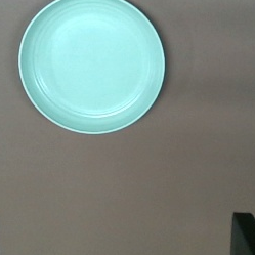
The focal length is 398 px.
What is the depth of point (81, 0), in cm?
52.9
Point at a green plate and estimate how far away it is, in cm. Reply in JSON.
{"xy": [91, 63], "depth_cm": 56.2}
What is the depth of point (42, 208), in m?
0.632
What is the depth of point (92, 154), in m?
0.606
